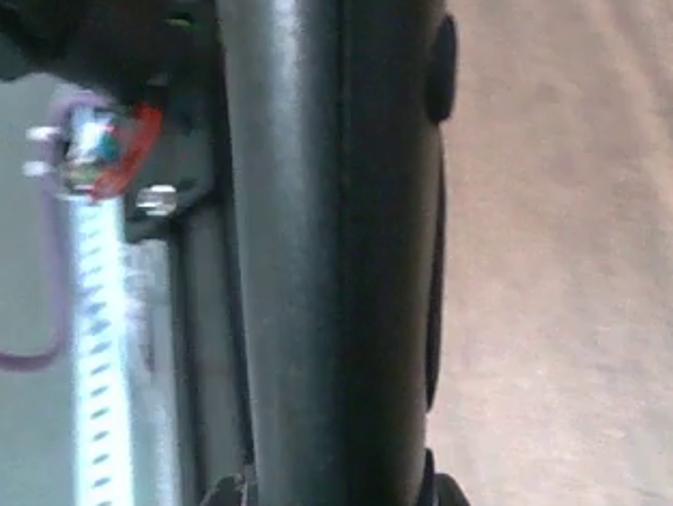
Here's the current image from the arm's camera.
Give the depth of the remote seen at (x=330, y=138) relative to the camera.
0.058 meters
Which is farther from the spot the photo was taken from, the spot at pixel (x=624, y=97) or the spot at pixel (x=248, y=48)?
The spot at pixel (x=624, y=97)
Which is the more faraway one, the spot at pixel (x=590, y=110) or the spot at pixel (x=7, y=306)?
The spot at pixel (x=7, y=306)
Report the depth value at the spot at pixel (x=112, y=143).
0.443 meters
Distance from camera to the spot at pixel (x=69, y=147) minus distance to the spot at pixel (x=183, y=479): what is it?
0.125 meters
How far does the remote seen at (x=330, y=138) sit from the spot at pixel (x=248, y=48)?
0.009 meters
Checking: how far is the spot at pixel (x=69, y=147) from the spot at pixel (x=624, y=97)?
0.326 meters
